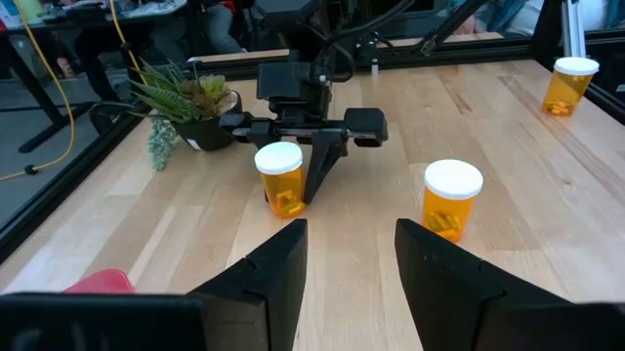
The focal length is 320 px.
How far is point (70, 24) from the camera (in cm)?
165.7
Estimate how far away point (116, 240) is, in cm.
32.8
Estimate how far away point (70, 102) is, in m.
2.612
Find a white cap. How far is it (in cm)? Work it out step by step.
Position in the image: (454, 179)
Endpoints: (425, 179), (482, 179)
Span in pixels = 482 - 425 = 57 px
True span: about 4.4 cm
Distance = focal length * true span / span in pixels = 320 * 4.4 / 57 = 24.7 cm
